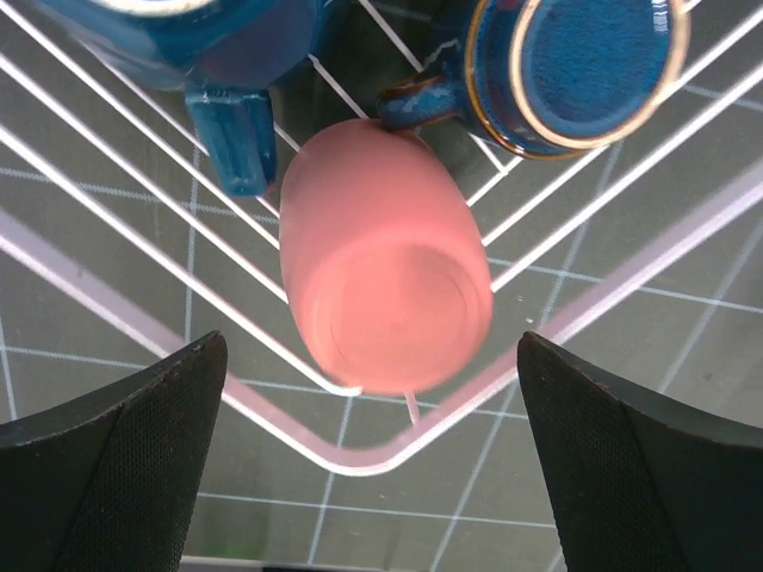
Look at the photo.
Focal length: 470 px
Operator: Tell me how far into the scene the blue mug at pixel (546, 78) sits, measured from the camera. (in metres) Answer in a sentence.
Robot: The range from the camera to the blue mug at pixel (546, 78) is 0.126 m.
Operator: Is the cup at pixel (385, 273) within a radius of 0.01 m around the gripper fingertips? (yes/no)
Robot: no
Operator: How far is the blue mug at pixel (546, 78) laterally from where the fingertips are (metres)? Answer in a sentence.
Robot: The left/right displacement of the blue mug at pixel (546, 78) relative to the tool tip is 0.048 m to the right.
